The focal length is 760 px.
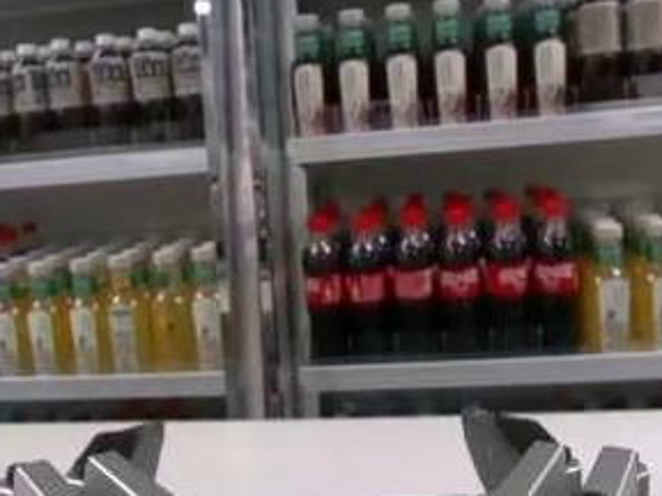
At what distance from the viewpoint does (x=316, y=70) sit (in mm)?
1205

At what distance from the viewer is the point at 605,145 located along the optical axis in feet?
4.728

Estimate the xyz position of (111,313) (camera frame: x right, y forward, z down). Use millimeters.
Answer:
(-364, 1245, 109)

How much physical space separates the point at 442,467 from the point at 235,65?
687 millimetres

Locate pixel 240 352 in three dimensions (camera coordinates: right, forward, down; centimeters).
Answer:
(-13.5, 111.6, 15.4)

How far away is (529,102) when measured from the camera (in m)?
1.192

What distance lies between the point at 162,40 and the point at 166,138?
161 millimetres

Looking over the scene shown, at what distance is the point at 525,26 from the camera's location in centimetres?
118.1

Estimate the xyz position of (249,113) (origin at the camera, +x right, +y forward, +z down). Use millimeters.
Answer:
(-118, 1095, -192)

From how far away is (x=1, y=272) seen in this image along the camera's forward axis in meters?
1.276

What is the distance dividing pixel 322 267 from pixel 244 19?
387 millimetres

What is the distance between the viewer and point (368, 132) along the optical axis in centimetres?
122.1

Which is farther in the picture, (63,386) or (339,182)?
(339,182)

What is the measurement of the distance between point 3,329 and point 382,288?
0.648 m

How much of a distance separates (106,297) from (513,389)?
70.9 cm

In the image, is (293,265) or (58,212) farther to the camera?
(58,212)

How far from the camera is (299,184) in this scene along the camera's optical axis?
122.2 centimetres

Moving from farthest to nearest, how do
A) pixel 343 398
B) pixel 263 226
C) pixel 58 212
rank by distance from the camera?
pixel 58 212 → pixel 343 398 → pixel 263 226

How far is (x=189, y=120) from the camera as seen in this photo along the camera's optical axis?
1237 mm

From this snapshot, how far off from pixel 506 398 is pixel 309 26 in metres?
0.703

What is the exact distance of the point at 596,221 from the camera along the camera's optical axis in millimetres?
1182

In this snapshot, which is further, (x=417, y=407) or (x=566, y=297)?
(x=417, y=407)

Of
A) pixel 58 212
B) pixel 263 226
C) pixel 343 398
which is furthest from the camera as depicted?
pixel 58 212
